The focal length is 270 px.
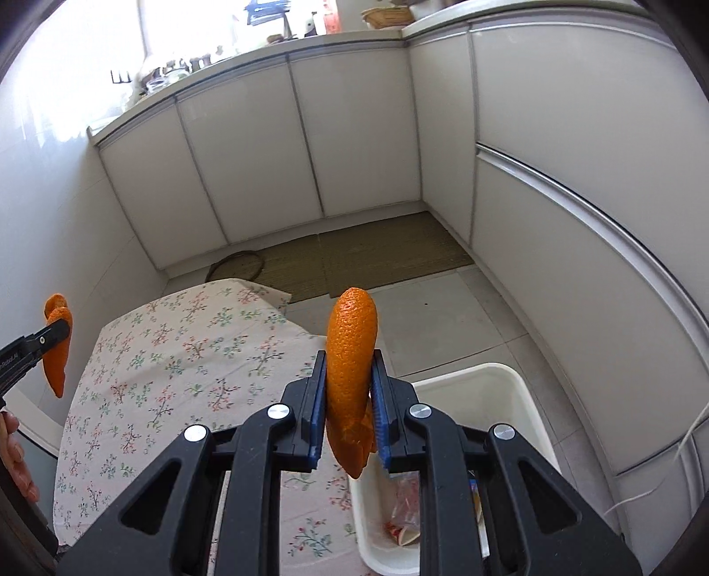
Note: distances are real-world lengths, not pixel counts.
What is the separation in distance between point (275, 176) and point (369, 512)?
97.3 centimetres

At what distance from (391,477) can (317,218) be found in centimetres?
91.1

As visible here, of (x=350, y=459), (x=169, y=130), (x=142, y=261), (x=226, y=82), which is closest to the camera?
(x=350, y=459)

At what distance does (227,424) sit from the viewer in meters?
0.30

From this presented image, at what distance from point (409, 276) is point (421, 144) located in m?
0.50

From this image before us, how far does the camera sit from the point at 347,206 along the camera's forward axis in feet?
3.35

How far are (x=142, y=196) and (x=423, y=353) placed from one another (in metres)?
1.13

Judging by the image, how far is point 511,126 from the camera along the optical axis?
1.307 feet

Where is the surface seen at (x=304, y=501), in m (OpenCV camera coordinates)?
(-0.047, 0.217, 0.222)

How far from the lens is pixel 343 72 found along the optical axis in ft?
2.22

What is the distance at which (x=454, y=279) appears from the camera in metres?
0.80

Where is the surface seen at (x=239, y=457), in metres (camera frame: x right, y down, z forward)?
(-0.027, 0.040, 0.055)

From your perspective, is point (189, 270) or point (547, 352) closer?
point (547, 352)

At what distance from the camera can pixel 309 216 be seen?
1023 millimetres

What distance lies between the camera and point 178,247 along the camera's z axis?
0.98m

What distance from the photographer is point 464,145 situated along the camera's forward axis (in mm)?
601

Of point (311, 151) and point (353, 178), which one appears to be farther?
point (353, 178)
